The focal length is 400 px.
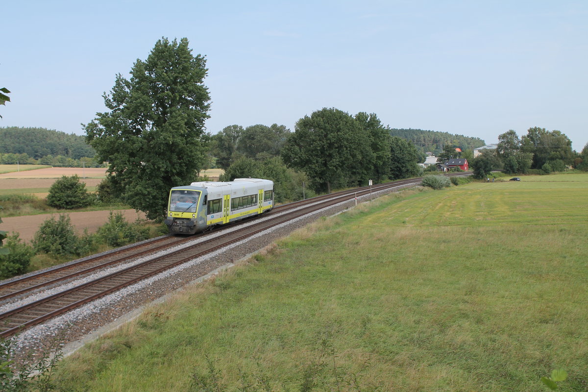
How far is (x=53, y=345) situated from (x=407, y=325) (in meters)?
7.58

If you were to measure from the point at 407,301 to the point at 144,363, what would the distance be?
23.7ft

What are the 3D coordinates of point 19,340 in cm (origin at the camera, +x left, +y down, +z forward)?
(632, 333, 927)

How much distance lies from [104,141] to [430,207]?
29680mm

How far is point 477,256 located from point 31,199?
49009mm

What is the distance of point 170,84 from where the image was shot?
26.6 metres

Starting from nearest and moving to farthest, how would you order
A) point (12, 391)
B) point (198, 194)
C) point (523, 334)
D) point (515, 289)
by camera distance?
1. point (12, 391)
2. point (523, 334)
3. point (515, 289)
4. point (198, 194)

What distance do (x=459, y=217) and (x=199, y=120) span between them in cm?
2135

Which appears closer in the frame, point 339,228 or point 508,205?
point 339,228

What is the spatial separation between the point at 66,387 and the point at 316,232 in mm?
17954

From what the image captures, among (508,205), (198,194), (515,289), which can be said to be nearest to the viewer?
(515,289)

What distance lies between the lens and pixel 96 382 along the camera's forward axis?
23.8ft

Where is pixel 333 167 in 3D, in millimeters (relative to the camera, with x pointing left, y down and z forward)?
(-5589, -4061, 56969)

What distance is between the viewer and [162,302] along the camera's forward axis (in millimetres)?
11828

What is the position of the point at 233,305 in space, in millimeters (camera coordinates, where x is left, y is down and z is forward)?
(1717, 3132, 11500)

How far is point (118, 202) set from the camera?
2055 inches

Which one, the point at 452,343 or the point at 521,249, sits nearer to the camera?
the point at 452,343

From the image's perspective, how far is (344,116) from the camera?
61.3 metres

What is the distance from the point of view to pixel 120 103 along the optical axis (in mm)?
26125

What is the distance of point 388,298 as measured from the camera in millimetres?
11805

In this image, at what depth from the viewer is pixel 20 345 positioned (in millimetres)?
9016

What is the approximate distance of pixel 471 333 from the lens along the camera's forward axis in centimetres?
918

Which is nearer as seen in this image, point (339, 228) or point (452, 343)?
point (452, 343)
